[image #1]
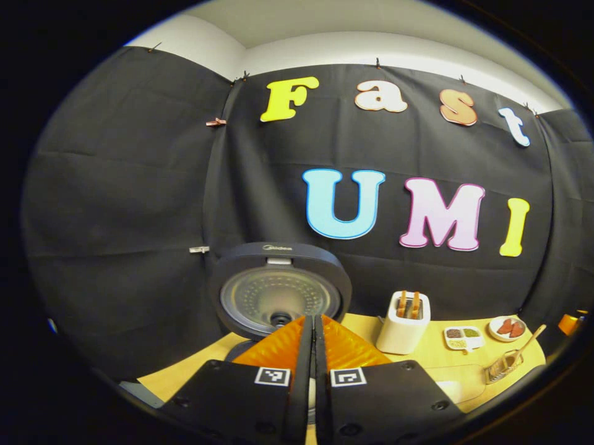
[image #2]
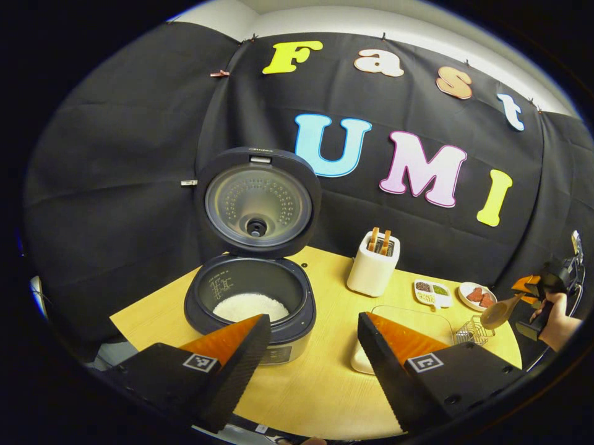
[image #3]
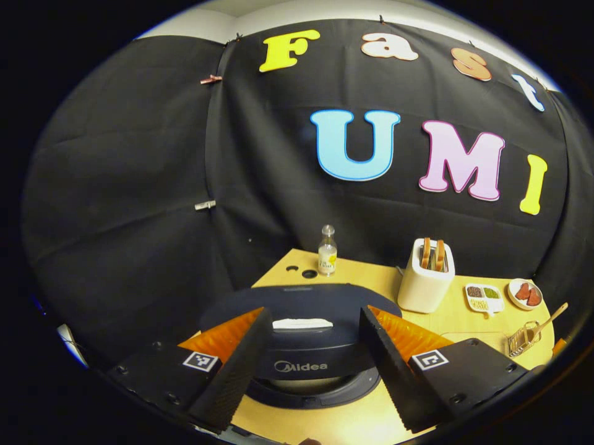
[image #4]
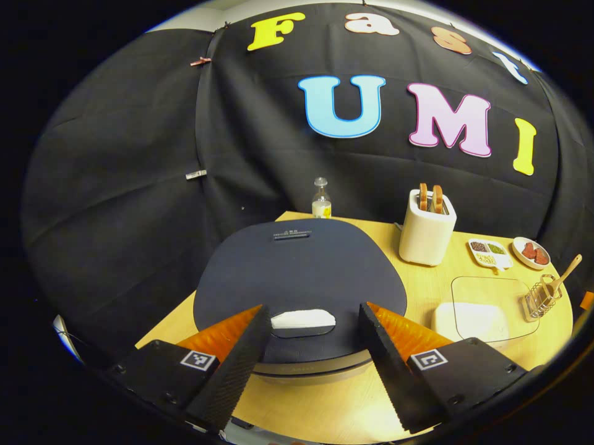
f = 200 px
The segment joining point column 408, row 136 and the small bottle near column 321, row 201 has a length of 41.0 centimeters.
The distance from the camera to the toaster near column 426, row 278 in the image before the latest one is 39.7 centimeters.
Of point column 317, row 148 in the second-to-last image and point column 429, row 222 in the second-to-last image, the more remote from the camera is point column 317, row 148 in the second-to-last image.
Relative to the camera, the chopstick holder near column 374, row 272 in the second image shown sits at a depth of 52.8 centimeters.
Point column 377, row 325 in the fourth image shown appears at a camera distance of 10.5 centimeters.
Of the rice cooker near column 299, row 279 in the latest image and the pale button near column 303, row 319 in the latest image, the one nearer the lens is the pale button.
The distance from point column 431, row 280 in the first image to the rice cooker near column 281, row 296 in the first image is 62.5 centimeters.
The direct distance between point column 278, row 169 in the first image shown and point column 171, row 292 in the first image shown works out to 83.5 centimeters.
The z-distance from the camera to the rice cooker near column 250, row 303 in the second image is 41.6 centimeters.
